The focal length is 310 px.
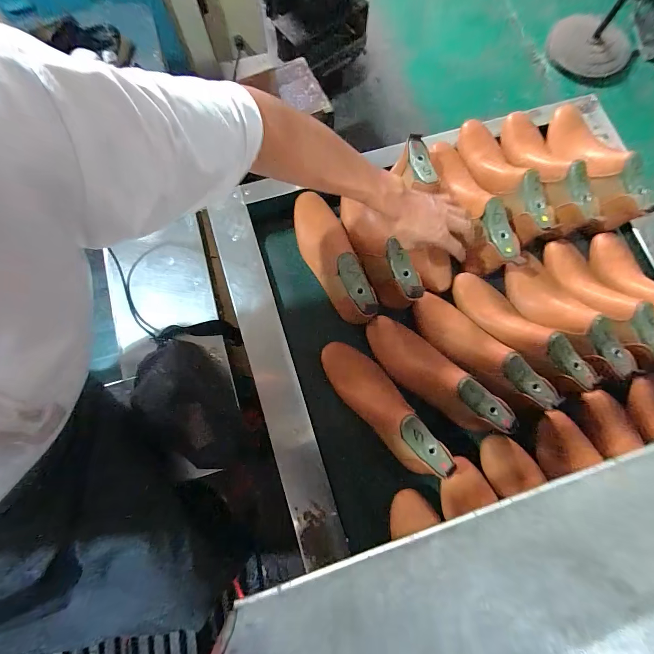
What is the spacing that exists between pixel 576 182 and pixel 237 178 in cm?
66.6

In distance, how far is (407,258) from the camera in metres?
0.555

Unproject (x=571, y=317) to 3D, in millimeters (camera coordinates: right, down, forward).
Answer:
(463, -17, 590)

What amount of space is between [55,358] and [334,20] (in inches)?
68.68

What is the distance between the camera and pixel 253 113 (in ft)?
1.038

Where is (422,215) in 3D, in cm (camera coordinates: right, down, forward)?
(14.6, -16.9, 47.4)

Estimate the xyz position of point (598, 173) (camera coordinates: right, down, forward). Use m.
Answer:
(0.574, -0.324, 0.657)

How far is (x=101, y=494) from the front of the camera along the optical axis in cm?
50.9

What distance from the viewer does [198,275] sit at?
2.166 ft

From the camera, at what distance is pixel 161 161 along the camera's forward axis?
0.829ft

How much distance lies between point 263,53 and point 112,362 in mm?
1220

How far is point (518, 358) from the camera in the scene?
52.1 centimetres

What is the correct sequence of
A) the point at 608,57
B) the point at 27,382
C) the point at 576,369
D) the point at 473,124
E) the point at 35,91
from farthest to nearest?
the point at 608,57
the point at 473,124
the point at 576,369
the point at 27,382
the point at 35,91

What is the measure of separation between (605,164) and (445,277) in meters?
0.418

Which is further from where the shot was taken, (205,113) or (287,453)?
(287,453)

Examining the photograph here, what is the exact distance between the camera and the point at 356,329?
63.0 centimetres

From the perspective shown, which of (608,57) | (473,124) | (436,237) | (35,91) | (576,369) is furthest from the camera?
(608,57)

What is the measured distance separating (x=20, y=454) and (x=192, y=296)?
0.403 m

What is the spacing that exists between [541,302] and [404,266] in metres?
0.308

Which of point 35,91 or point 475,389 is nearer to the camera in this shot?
point 35,91

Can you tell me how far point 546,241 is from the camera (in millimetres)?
695

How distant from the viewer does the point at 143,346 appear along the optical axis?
0.653 metres

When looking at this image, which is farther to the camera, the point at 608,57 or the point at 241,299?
the point at 608,57
